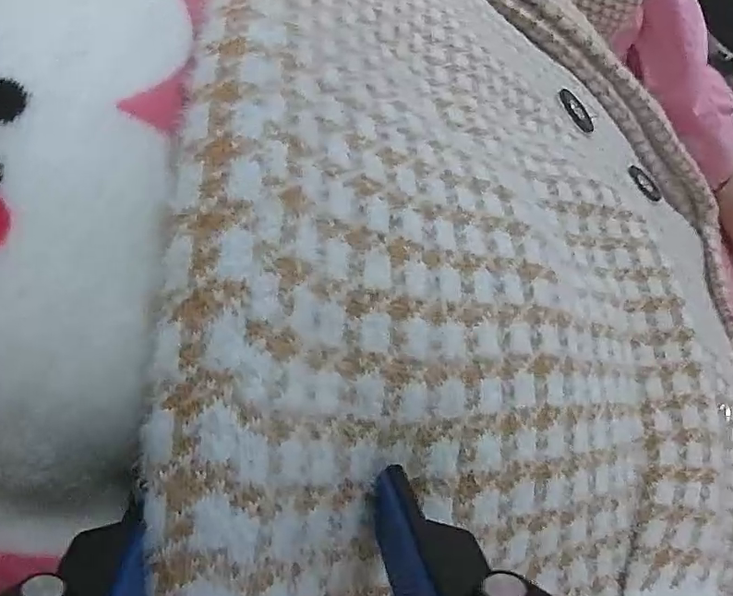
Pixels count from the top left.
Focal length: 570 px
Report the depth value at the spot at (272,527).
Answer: 0.095 m from the camera.
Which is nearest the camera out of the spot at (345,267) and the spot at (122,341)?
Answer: I'd say the spot at (122,341).
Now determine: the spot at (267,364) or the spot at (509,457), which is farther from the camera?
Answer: The spot at (509,457), it's more distant.
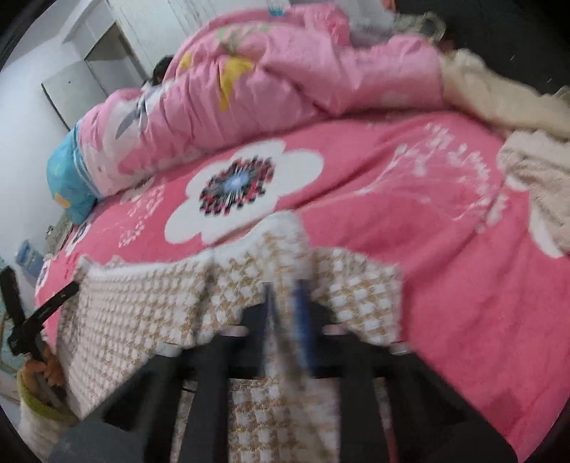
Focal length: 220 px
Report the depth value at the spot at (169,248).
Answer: 0.285 m from the camera.
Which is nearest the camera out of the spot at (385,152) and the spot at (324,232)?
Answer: I'd say the spot at (324,232).
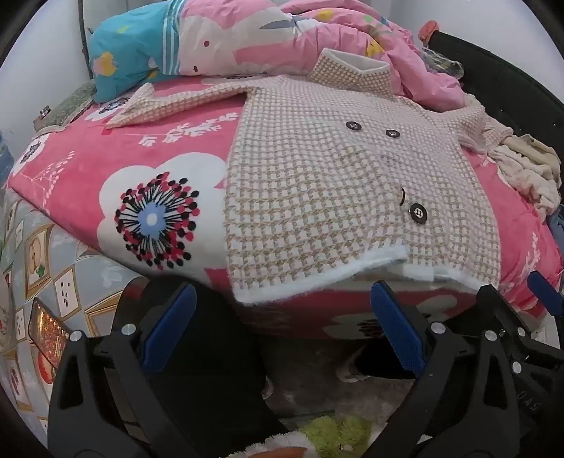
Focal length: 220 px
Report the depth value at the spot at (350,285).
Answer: 0.204 m from the camera.
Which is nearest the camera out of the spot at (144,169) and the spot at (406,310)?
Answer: I'd say the spot at (406,310).
